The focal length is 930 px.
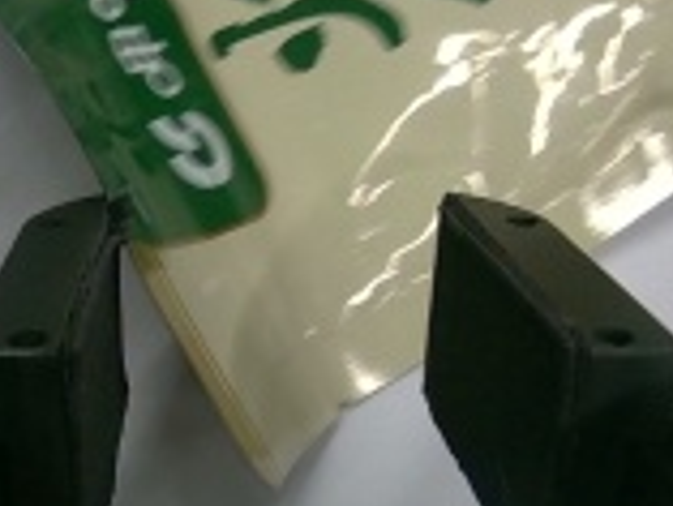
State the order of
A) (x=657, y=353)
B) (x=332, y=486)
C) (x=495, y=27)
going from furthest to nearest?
(x=495, y=27), (x=332, y=486), (x=657, y=353)

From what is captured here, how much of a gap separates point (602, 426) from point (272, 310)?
0.060 metres

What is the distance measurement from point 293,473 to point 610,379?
2.23 inches

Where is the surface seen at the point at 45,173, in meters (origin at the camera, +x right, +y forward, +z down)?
(-0.041, 0.127, -0.011)

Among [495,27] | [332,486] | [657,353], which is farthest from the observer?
[495,27]

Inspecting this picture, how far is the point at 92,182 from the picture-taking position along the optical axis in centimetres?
13.0

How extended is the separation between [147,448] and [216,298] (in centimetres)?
2.3

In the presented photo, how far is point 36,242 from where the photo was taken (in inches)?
3.74

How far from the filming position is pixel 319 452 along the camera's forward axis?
12.7cm

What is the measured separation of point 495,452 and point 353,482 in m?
0.036

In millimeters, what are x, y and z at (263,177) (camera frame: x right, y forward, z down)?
(-11, 137, -11)

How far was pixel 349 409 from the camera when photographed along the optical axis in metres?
0.131

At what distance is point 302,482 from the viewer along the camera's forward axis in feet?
0.411

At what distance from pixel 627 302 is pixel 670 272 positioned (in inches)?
2.98

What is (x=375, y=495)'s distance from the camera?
0.128 m

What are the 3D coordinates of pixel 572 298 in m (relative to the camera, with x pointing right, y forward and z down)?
(0.021, 0.088, 0.004)

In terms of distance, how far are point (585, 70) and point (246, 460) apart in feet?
0.282

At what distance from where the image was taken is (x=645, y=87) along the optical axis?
165 mm

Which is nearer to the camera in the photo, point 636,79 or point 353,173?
point 353,173

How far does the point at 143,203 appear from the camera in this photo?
127 mm

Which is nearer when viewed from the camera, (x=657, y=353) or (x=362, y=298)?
(x=657, y=353)

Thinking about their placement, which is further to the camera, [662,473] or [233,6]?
[233,6]

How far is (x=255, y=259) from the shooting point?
13.4 centimetres
